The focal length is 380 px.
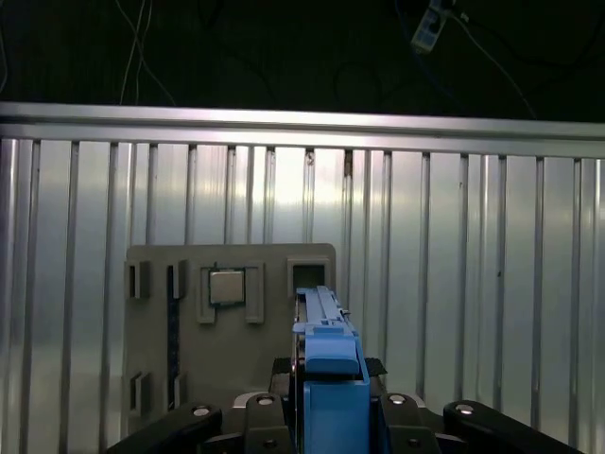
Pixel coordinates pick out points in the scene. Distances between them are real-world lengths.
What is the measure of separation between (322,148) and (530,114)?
1.169 meters

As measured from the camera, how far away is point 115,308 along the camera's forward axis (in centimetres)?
37.9

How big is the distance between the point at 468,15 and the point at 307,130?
3.855 ft

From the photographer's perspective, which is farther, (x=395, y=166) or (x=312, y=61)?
(x=312, y=61)

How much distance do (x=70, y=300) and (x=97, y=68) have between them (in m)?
1.114

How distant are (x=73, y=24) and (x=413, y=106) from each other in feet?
3.770

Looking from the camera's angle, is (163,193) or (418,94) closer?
(163,193)

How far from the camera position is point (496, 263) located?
1.276 ft

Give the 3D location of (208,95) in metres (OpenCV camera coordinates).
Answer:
(-0.296, -0.440, 1.208)

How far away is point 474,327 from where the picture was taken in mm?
385

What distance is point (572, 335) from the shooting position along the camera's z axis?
38.7cm

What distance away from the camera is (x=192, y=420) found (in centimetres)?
10.2

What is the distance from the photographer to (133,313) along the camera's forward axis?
0.372 metres

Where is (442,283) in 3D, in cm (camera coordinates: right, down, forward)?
(14.7, 5.4, 38.5)

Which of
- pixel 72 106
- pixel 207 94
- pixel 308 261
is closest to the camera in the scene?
pixel 308 261

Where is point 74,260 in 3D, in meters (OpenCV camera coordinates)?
(-0.231, 0.030, 0.381)

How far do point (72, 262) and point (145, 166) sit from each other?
0.123 m

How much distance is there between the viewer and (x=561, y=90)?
1242mm

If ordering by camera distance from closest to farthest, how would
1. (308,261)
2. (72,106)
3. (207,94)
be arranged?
1. (308,261)
2. (72,106)
3. (207,94)

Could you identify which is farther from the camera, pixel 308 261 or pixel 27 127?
pixel 27 127

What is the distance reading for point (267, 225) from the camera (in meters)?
0.384

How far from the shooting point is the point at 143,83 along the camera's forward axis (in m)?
1.211

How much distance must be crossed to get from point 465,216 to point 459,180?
3.8 cm
